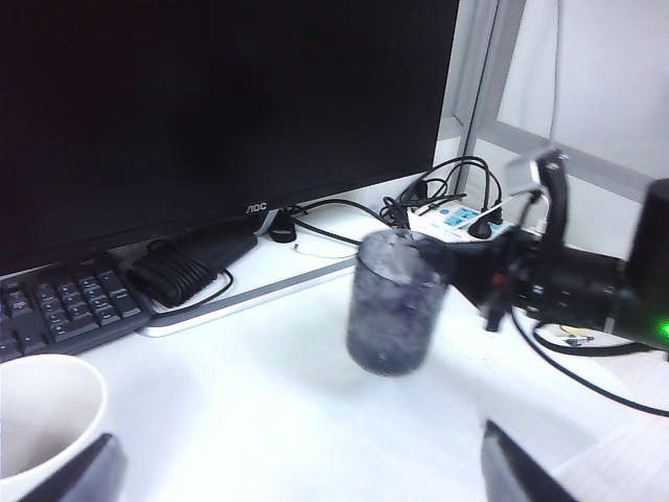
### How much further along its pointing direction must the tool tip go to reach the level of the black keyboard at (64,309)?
Something like 304 millimeters.

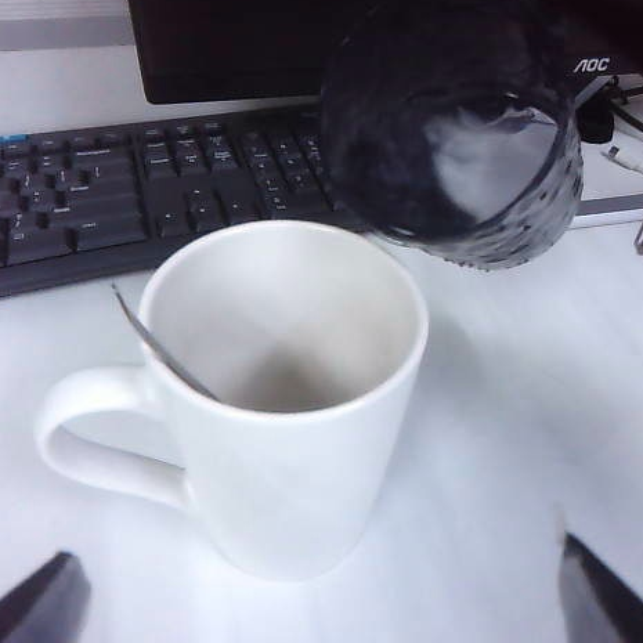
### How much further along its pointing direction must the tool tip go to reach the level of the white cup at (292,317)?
Something like 144 millimeters.

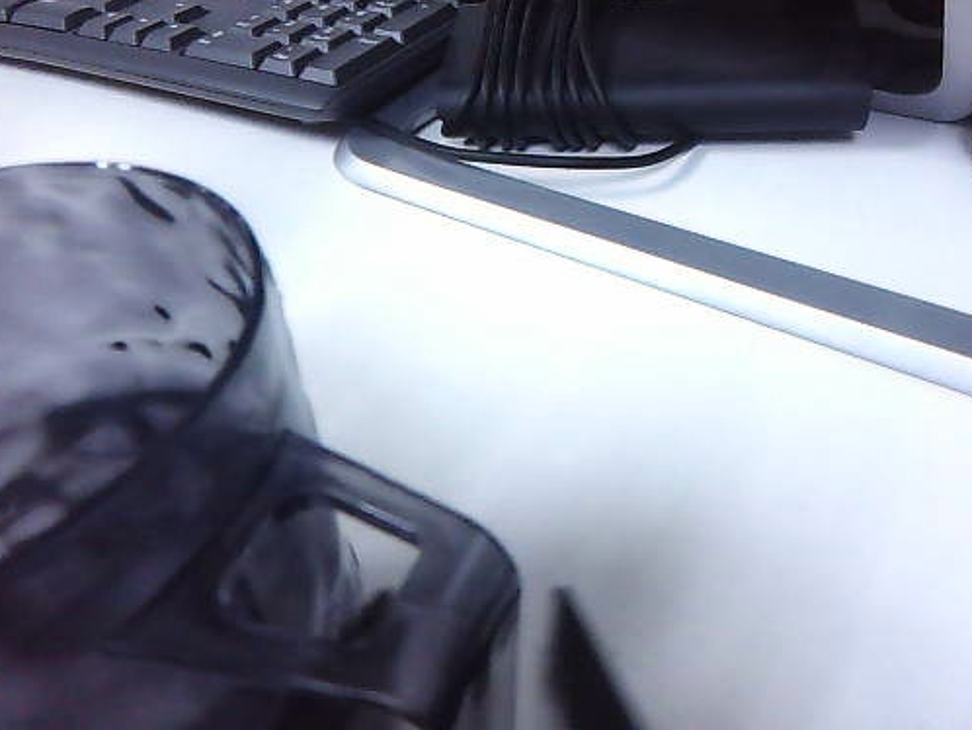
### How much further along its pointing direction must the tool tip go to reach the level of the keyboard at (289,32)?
Something like 270 millimeters.

